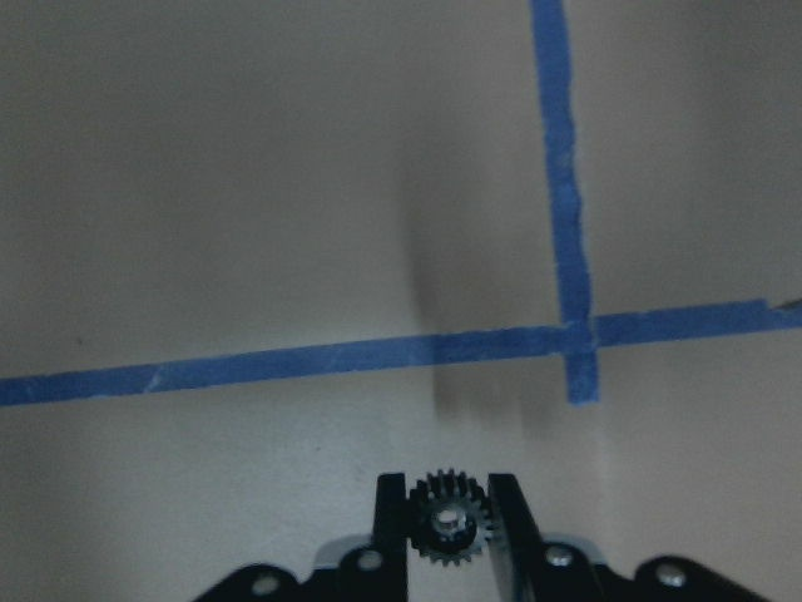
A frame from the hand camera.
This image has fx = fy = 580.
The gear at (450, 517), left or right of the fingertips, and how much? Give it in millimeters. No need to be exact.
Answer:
right: 2 millimetres
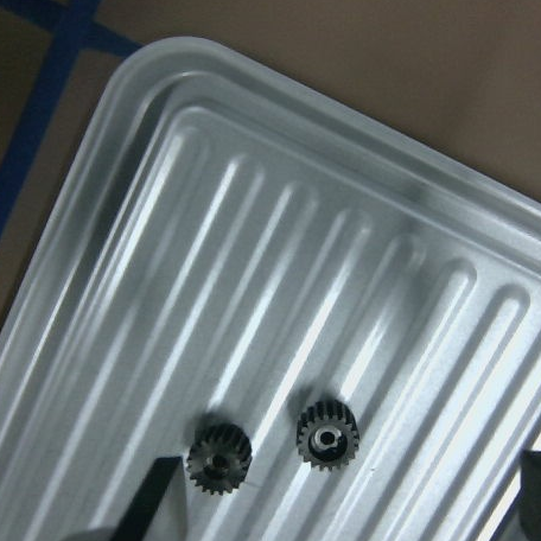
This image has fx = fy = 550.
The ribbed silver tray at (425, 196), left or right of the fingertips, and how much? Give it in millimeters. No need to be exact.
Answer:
right: 28 millimetres
